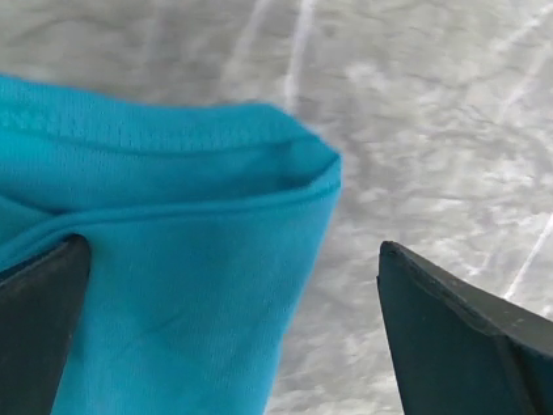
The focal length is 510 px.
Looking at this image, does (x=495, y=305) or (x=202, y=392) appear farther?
(x=202, y=392)

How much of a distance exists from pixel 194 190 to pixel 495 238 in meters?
0.160

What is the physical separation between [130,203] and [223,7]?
65 millimetres

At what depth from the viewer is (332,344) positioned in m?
0.219

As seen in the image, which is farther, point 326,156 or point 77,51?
point 326,156

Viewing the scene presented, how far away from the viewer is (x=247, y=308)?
189 mm

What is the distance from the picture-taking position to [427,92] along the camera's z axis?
0.657 ft

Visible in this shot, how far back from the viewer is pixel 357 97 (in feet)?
0.603

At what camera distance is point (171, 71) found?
14.7 cm

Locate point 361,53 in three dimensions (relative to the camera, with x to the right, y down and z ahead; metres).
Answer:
(0.029, -0.054, 0.179)

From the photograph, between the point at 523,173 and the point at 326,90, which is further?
the point at 523,173

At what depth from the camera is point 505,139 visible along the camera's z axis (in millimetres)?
233

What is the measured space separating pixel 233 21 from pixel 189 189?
0.175 feet

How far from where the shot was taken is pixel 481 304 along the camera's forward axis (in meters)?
0.098

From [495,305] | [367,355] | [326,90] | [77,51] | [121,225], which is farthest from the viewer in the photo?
[367,355]

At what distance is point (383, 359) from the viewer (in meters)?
0.239

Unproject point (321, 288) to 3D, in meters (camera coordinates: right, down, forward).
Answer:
(0.018, 0.032, 0.205)

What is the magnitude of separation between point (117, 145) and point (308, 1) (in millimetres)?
76

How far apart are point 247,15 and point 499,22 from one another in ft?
0.373

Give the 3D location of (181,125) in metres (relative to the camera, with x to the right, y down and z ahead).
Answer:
(-0.029, -0.025, 0.154)

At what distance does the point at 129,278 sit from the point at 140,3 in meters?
0.083

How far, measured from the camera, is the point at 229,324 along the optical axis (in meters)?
0.187

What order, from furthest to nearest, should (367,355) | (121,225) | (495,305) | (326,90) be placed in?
(367,355) → (326,90) → (121,225) → (495,305)
